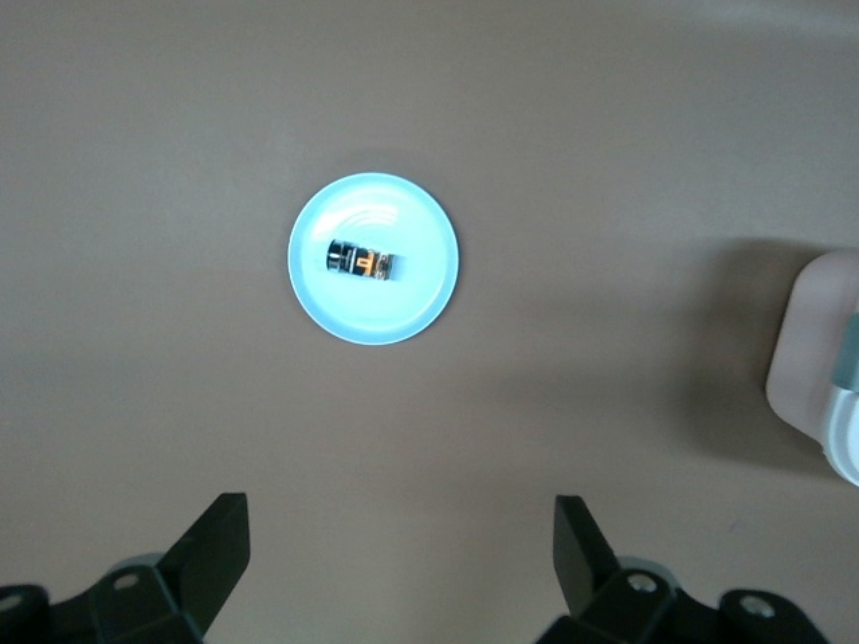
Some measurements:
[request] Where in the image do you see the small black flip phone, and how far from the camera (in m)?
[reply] I'd need a view that shows the small black flip phone, and this one doesn't.
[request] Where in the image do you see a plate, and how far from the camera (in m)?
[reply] column 419, row 299, 0.58 m
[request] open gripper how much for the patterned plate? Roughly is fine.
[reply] The camera can't see the patterned plate from here.
